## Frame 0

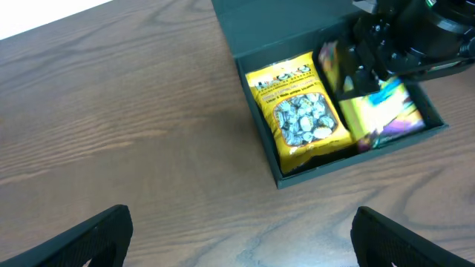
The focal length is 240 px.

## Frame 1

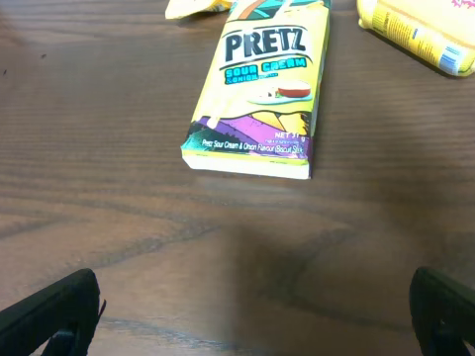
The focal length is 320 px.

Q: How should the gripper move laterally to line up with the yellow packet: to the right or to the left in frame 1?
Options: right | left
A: right
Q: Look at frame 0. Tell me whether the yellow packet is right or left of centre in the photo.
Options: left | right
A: right
